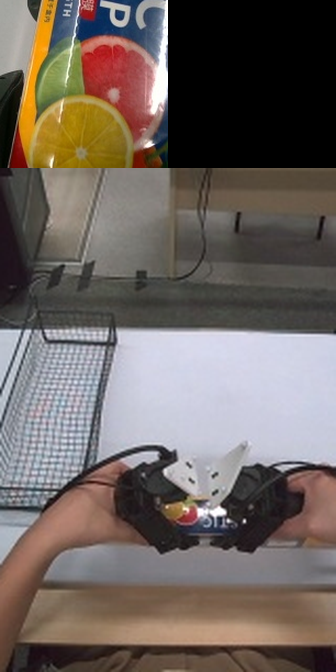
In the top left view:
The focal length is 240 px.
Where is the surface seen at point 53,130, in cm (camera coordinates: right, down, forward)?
(-0.8, 1.2, 6.1)

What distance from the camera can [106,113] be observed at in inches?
2.48

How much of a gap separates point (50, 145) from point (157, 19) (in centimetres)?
4.7

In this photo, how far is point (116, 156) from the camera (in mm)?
61

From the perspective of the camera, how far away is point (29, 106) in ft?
0.205

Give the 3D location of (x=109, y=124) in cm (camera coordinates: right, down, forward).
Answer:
(0.6, 1.1, 6.3)

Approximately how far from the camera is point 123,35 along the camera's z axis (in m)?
0.067

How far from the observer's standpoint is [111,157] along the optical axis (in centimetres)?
6.1

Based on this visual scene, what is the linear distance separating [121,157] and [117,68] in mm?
23

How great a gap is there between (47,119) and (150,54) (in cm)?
3.3

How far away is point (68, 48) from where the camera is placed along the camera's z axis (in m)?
0.065

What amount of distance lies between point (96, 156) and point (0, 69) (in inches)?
5.31

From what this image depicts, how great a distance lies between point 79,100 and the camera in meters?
0.063

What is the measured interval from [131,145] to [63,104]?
0.067 ft

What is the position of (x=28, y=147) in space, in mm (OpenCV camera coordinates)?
(-15, 16, 61)

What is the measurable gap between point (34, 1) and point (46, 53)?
0.144ft

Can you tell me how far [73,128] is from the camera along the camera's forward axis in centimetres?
6.2

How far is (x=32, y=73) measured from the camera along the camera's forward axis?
0.064 metres
